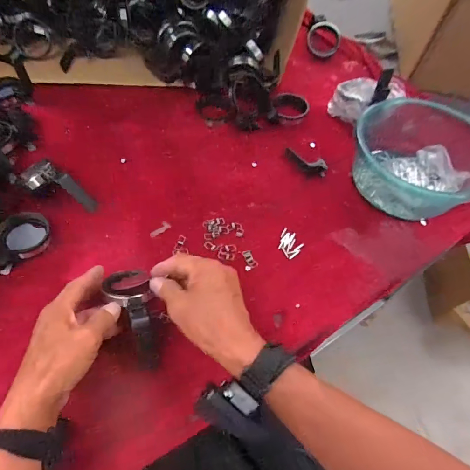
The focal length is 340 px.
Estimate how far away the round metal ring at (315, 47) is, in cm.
72.8
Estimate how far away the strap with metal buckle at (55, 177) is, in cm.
51.7
